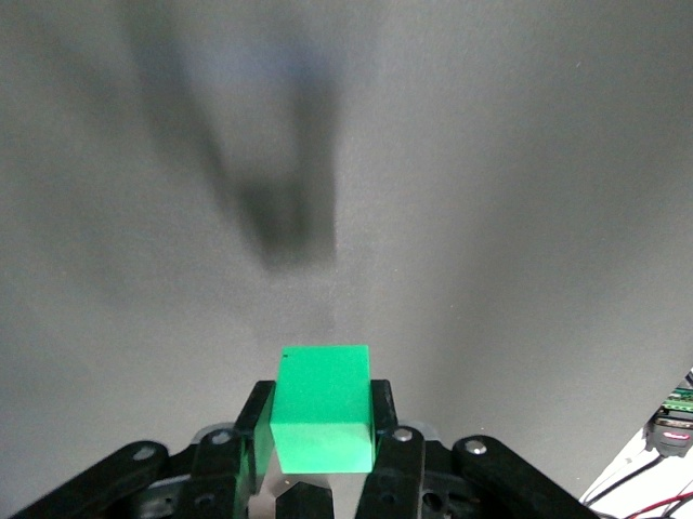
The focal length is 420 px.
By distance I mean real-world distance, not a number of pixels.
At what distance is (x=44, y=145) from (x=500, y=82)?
182mm

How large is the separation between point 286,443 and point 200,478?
5.4 cm

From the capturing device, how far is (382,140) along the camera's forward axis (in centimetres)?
17.8

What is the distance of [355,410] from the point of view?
0.142 metres

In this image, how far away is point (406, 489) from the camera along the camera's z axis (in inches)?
3.47

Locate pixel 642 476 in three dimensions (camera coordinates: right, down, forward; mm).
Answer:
(310, 225, 441)

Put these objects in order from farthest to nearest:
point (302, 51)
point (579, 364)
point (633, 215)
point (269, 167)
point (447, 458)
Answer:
point (579, 364), point (633, 215), point (269, 167), point (302, 51), point (447, 458)

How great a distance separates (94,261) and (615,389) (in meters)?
0.362

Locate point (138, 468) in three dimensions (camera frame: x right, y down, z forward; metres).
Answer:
(-0.052, 0.051, 0.103)

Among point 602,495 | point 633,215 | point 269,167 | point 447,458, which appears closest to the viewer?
point 447,458

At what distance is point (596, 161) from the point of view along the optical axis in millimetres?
197

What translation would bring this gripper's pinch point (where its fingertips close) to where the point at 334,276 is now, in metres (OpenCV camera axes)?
(0.002, -0.056, 0.055)

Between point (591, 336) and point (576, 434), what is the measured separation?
128 mm

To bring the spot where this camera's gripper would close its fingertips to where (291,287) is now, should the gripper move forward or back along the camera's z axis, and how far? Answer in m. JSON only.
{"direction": "forward", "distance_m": 0.056}

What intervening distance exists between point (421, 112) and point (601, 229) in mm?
125

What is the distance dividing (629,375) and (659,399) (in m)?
0.057

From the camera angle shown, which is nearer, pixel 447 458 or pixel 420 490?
pixel 420 490

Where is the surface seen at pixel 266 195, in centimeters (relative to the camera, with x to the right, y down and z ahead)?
(-3.7, -3.1, 18.7)

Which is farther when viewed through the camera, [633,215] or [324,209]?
[633,215]

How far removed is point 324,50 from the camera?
0.505 ft

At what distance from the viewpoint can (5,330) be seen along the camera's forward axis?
21.3cm

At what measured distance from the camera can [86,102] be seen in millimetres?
154

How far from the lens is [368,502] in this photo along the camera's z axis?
0.085m

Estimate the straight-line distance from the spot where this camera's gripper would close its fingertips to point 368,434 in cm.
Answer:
3.0

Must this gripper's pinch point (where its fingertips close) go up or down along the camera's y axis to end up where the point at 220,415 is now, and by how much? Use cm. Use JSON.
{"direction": "down", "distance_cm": 3.9}

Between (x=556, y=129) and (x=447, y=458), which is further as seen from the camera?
(x=556, y=129)

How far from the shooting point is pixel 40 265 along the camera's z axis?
193 millimetres
